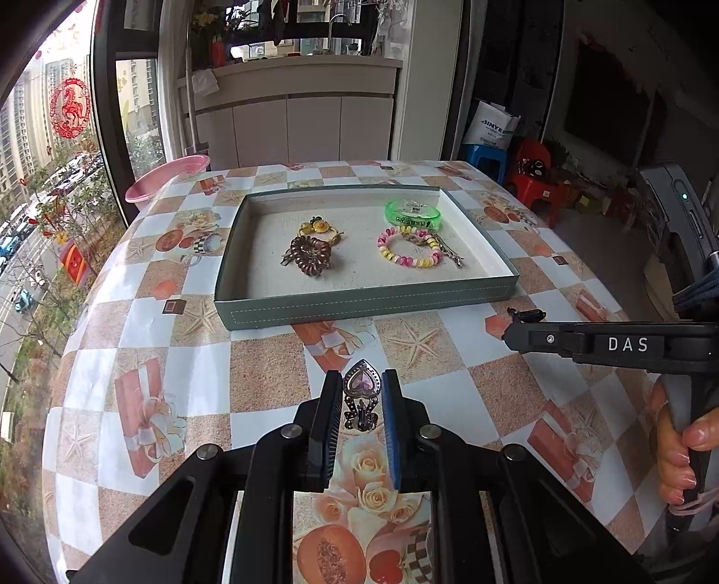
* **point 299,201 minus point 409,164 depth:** -18.3cm.
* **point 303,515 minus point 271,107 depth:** -97.0cm.
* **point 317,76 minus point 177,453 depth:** 87.7cm.
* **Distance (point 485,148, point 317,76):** 107.4cm.
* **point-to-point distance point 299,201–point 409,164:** 31.2cm.
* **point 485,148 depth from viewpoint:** 139.2cm.
